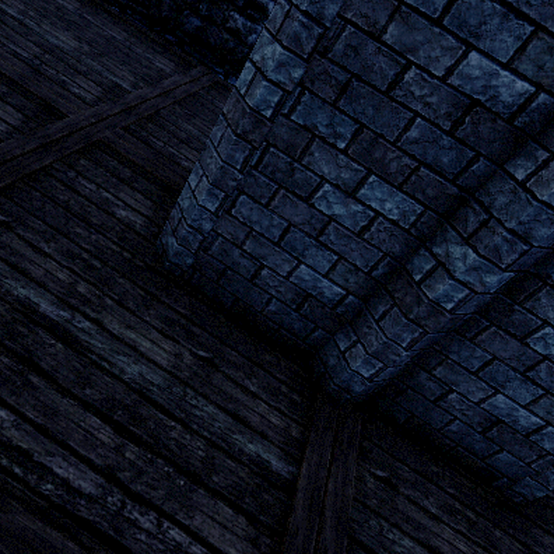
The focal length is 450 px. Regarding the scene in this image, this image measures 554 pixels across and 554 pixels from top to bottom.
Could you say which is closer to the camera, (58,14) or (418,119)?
(418,119)

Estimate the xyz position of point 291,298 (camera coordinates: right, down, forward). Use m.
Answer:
(0.08, 0.13, 3.15)

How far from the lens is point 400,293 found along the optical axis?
281cm

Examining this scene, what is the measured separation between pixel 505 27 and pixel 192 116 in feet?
12.7

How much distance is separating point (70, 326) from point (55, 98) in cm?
255

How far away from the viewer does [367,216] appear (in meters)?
2.68

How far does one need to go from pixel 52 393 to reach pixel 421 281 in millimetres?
2112

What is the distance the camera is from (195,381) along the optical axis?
2790 mm

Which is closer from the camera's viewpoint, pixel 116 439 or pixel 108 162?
pixel 116 439

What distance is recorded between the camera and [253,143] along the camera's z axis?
8.50 feet

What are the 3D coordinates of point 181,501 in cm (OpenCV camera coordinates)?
(-49, 110, 230)

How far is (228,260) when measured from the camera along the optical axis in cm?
311

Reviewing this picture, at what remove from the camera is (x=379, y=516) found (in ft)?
9.47

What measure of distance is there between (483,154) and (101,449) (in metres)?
2.42

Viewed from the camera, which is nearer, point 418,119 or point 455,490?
point 418,119

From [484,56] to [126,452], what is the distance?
8.47ft

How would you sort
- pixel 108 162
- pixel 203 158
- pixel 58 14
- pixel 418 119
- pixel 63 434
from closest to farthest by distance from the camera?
1. pixel 63 434
2. pixel 418 119
3. pixel 203 158
4. pixel 108 162
5. pixel 58 14

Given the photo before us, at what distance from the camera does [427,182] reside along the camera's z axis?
2.49m

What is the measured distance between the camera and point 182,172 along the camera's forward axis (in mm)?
4199

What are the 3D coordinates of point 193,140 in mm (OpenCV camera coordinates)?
(-942, -1538, 4809)

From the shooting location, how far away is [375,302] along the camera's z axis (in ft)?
9.66

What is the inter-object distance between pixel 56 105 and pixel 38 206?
1.41m

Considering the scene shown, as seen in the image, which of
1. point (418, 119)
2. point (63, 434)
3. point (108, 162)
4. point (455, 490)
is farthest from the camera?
point (108, 162)
